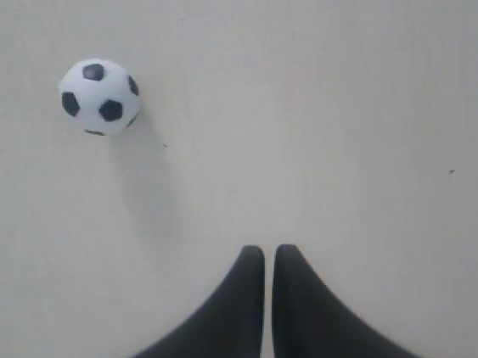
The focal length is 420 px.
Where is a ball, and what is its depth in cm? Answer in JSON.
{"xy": [100, 95], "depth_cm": 18.1}
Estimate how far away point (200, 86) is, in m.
0.203
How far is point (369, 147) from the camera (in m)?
0.193
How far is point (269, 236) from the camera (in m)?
0.218
